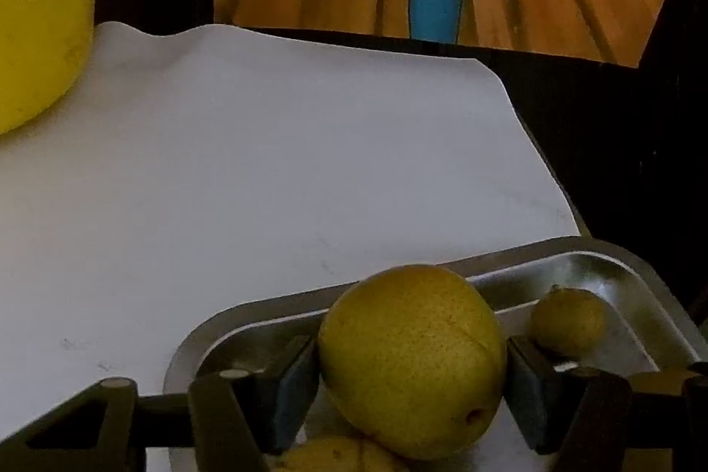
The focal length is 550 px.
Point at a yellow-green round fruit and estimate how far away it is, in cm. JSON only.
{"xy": [410, 346], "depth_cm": 13.4}
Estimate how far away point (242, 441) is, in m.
0.08
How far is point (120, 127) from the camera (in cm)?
28.6
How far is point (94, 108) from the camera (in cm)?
29.6
